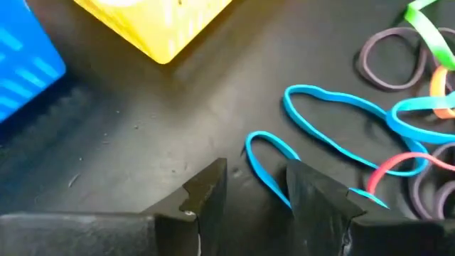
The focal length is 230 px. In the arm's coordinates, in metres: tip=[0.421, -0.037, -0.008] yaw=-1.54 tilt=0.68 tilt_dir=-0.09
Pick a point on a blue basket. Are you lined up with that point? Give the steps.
Blue basket: at (28, 65)
Where the gripper would land if it went straight down: (250, 170)
Error right in the picture ≈ -0.095 m
Error up in the picture ≈ 0.039 m
Picture right, in the arm's axes = (cos(yaw), sin(yaw)) = (cos(-1.54), sin(-1.54)) = (0.031, -1.000)
Picture up, in the arm's axes = (-sin(yaw), cos(yaw)) = (1.000, 0.031)
Move = error right × picture right + error up × picture up = -0.095 × (0.031, -1.000) + 0.039 × (1.000, 0.031) = (0.036, 0.096) m
Target = tip + move = (0.421, -0.037) + (0.036, 0.096) = (0.457, 0.059) m
Length of the move = √(0.036² + 0.096²) = 0.103 m
Lined up (within 0.02 m)? 0.103 ≥ 0.02, so no
